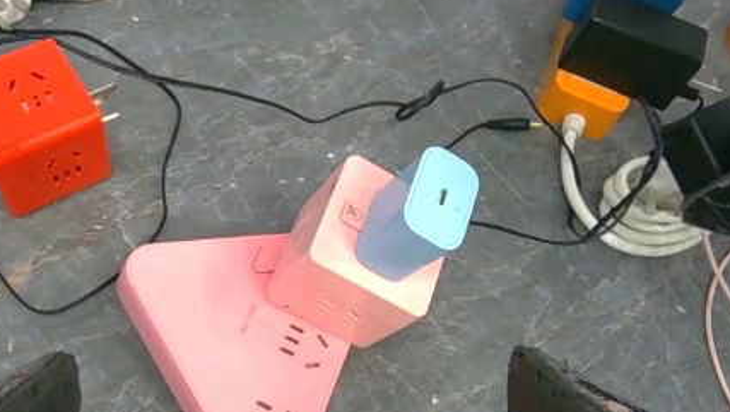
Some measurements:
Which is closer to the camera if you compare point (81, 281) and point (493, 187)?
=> point (81, 281)
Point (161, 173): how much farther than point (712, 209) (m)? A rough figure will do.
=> 0.07 m
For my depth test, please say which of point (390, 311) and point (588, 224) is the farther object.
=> point (588, 224)
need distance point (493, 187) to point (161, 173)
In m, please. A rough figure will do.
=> 0.20 m
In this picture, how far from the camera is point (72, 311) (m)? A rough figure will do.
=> 0.37 m
